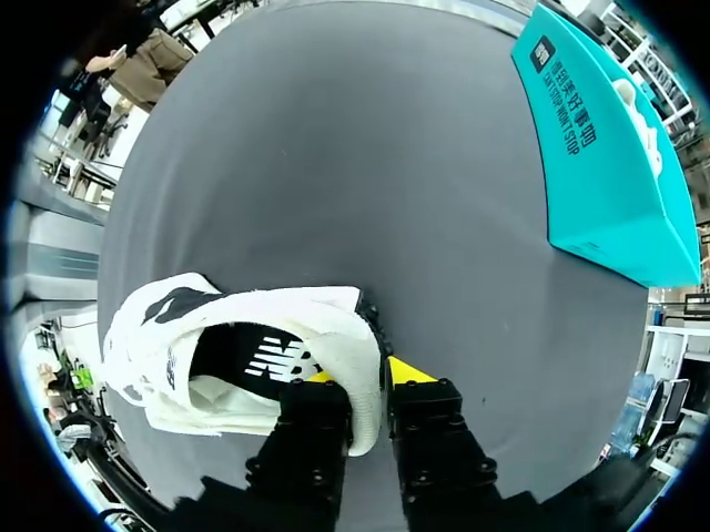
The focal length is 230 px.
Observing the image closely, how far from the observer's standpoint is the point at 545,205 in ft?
0.615

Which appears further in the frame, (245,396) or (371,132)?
(371,132)

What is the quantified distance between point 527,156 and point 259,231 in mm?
285

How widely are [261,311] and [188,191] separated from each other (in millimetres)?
219

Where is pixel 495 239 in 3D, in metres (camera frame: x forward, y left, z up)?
(0.185, -0.109, 0.029)

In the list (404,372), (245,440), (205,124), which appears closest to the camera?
(404,372)

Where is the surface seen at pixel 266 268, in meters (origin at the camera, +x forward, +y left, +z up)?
(0.184, 0.090, 0.003)

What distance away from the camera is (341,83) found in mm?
199

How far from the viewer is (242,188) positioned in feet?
0.620

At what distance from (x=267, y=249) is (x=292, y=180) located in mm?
66

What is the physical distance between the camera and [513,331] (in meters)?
0.180

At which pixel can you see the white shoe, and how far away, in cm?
(212, 321), 8.9 cm

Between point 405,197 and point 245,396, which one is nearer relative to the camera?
point 245,396

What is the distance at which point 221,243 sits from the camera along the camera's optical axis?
0.608 ft

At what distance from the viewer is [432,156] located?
19.1cm

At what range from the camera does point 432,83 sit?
0.199 metres

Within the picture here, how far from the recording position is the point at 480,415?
175mm

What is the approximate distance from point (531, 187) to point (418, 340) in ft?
0.630

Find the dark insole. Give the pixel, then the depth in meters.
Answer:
[261,359], 0.119 meters
